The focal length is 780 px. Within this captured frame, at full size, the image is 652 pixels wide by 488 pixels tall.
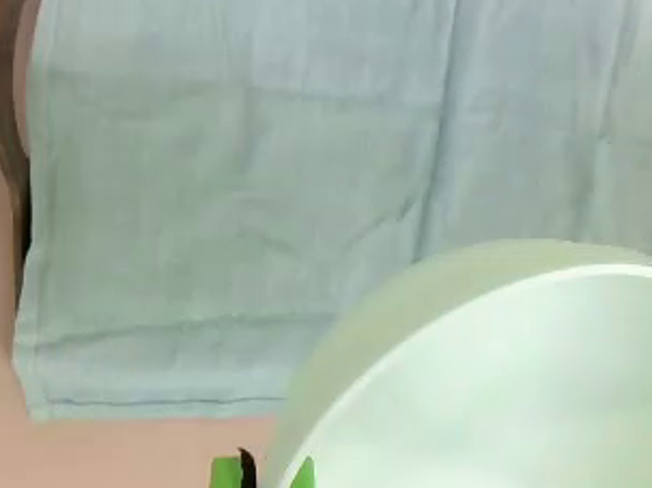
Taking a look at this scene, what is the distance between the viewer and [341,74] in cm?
37.2

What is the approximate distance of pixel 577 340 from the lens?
0.164 meters

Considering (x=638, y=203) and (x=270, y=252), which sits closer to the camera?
(x=270, y=252)

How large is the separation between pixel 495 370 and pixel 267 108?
231 millimetres

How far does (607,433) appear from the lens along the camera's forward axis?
17.7 centimetres

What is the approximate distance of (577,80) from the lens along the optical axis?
1.326 feet

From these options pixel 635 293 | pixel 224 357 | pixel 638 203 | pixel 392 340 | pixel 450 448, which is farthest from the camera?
pixel 638 203

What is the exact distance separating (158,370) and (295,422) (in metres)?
0.261

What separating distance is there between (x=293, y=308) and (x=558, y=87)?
0.184 meters

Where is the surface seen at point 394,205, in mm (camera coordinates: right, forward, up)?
(35, 401, 20)

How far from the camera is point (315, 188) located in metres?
0.387

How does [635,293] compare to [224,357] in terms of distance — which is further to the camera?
[224,357]

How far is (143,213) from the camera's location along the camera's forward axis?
14.50 inches

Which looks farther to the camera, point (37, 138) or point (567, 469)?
point (37, 138)

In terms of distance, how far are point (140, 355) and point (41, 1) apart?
0.577 ft

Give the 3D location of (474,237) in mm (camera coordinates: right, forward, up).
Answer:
(80, 418, 4)

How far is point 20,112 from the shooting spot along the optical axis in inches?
12.92

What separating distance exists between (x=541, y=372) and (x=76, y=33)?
0.863ft

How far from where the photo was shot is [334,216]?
1.292 ft

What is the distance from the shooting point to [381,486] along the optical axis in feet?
0.561

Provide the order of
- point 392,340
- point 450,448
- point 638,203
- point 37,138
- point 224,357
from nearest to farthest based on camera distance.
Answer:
point 392,340
point 450,448
point 37,138
point 224,357
point 638,203

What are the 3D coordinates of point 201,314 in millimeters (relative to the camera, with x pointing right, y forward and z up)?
(-63, 390, -36)

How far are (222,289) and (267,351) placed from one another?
0.128 ft
